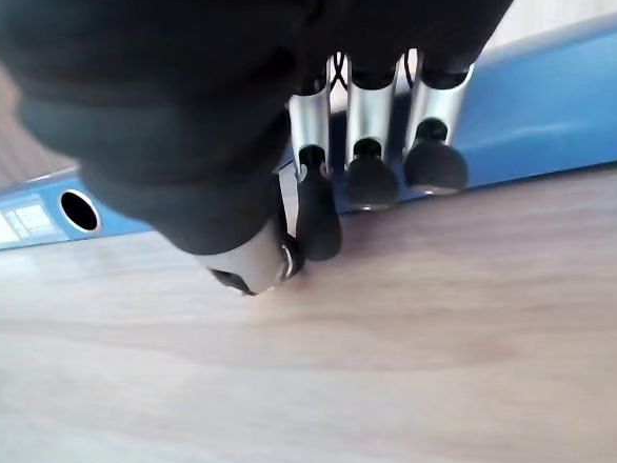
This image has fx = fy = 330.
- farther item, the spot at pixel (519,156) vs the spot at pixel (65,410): the spot at pixel (519,156)
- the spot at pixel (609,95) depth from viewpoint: 5.0 inches
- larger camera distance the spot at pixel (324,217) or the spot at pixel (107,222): the spot at pixel (107,222)
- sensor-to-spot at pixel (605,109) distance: 5.1 inches
